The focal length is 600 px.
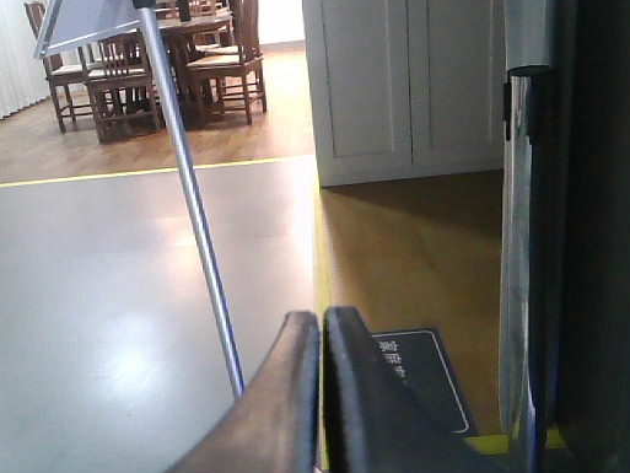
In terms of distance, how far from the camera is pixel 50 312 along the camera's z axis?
2.20 meters

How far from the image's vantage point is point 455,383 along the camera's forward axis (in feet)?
5.26

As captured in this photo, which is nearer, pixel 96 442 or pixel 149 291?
pixel 96 442

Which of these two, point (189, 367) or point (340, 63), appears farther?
point (340, 63)

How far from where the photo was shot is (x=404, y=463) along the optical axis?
0.228 feet

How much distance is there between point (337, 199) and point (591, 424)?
1.85 m

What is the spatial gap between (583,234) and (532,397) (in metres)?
0.30

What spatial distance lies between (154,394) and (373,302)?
74.0 cm

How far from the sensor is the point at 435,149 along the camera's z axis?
302.0cm

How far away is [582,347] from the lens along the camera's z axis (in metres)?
1.18

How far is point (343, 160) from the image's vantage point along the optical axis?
3041mm

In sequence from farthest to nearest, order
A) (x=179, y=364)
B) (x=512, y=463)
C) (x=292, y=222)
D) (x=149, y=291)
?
(x=292, y=222) → (x=149, y=291) → (x=179, y=364) → (x=512, y=463)

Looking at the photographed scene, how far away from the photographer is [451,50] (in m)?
2.79

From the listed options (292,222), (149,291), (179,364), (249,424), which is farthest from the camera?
(292,222)

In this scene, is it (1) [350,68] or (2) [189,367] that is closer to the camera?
(2) [189,367]

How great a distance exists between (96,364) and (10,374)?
0.26 m

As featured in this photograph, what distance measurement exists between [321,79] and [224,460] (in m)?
2.89

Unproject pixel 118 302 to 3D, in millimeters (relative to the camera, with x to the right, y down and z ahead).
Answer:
(-706, 236, 2216)

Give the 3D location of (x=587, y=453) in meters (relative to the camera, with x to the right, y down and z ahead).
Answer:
(0.533, 0.424, 1.227)

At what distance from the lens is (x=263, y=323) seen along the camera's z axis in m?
1.98

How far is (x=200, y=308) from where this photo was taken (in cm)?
210.7

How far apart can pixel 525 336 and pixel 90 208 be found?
8.806 ft

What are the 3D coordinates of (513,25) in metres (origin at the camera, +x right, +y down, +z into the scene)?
(0.343, -0.364, 1.030)
